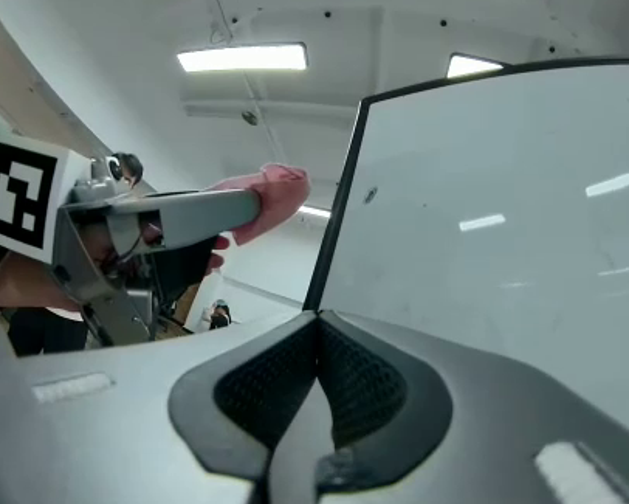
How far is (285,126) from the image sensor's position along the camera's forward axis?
111.31 inches

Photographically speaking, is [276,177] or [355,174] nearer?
[276,177]

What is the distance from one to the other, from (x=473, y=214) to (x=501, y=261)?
54 millimetres

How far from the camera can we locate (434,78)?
1690mm

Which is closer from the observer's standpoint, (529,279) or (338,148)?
(529,279)

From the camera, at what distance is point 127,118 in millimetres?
2232

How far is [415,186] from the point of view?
25.0 cm

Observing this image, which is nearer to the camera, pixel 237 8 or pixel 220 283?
pixel 237 8

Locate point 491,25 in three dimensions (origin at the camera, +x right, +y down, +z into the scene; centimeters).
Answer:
(147.0, -172.4, 103.2)

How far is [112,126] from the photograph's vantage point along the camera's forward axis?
209.2cm

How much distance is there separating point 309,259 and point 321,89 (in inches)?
132.53

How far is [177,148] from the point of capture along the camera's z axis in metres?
3.182

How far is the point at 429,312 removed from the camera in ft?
0.658

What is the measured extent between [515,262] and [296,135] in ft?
10.692

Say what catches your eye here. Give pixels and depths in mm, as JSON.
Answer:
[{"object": "cloth", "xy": [268, 186], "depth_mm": 173}]

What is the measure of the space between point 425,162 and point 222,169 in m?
4.785

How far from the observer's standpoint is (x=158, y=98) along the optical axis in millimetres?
2469

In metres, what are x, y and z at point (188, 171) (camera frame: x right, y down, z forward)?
(-2.202, -1.310, 3.588)
